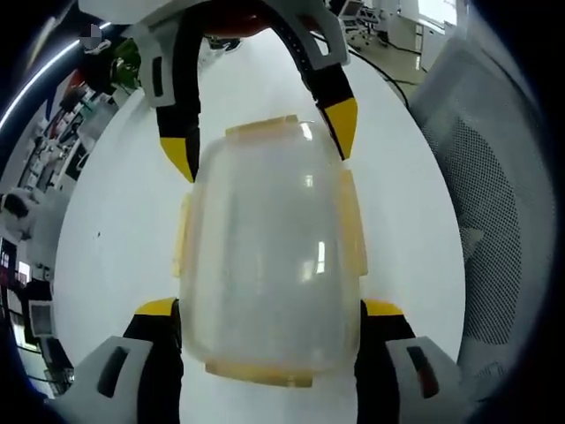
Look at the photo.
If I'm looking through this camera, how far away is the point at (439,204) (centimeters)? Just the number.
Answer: 14.6
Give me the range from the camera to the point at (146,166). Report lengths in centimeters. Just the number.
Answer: 29.9
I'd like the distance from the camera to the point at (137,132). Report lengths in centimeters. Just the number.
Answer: 40.5
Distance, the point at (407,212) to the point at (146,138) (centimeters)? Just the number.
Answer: 53.3
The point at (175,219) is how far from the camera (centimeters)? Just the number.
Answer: 22.1
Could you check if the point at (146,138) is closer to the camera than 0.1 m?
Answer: no
